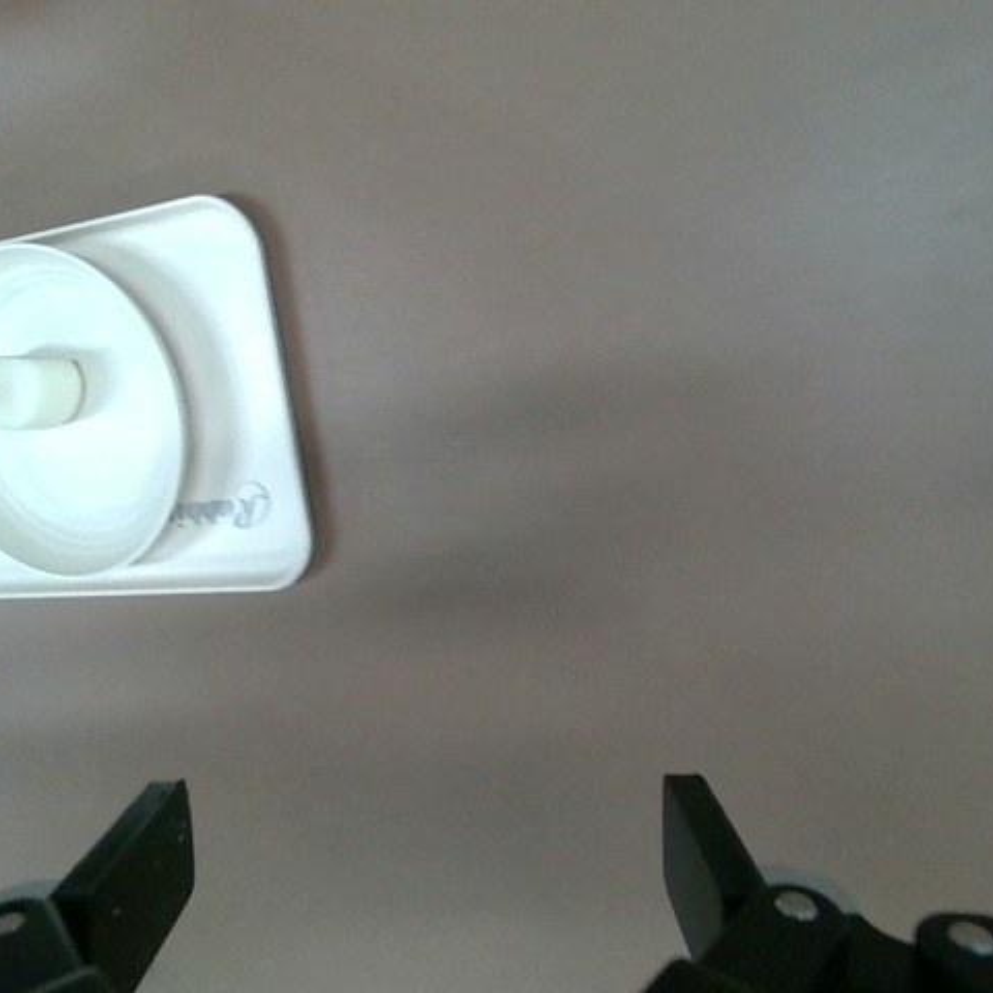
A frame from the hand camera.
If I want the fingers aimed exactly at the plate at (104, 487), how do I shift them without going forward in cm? Left 21.7 centimeters, then up 2.9 centimeters.
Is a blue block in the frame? No.
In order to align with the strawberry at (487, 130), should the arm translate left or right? No strawberry in this image.
